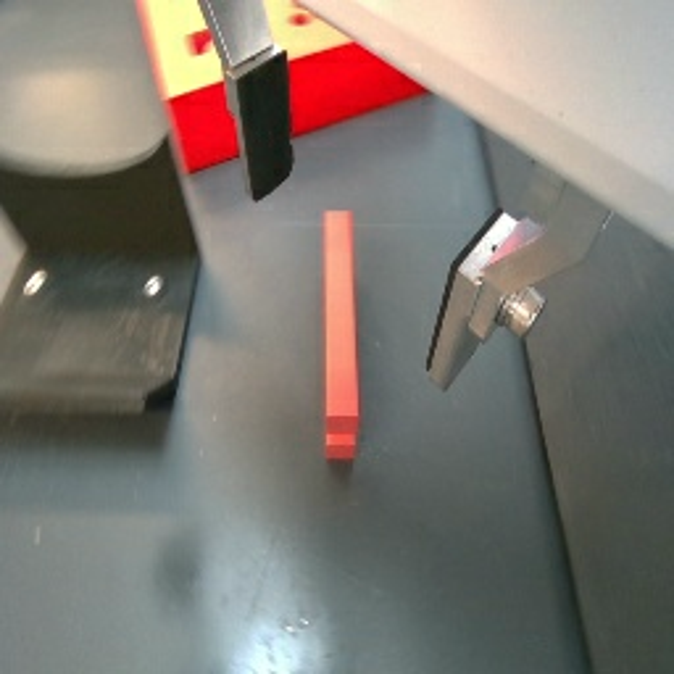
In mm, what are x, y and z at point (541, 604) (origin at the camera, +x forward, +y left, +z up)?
(191, -99, -94)

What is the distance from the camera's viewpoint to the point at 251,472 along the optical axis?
217 mm

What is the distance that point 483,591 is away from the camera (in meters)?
0.193

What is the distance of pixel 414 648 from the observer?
0.183 metres

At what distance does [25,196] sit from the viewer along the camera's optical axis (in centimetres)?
24.3

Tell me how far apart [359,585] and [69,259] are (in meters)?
0.238

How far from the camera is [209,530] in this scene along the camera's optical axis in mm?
205

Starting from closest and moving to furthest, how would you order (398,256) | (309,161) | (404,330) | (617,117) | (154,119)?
(617,117) < (404,330) < (398,256) < (309,161) < (154,119)

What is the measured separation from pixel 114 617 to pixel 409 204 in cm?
26.1

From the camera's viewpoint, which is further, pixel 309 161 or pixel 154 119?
pixel 154 119

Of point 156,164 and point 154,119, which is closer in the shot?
point 156,164

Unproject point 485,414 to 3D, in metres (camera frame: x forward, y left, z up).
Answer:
(0.232, -0.089, -0.033)

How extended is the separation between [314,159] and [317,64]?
5.1 cm

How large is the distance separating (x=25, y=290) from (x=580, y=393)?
1.078 feet

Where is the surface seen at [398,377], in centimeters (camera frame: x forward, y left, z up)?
(24.2, -4.1, -1.8)

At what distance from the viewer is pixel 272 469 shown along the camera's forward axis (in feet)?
0.716

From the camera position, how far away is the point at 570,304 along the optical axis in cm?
22.9

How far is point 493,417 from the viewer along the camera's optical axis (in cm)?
23.1

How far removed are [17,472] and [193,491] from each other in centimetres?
9.6

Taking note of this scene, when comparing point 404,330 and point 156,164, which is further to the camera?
point 404,330

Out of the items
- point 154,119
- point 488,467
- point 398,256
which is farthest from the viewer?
point 154,119

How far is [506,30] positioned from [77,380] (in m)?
0.234

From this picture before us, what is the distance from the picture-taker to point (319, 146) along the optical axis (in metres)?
0.332
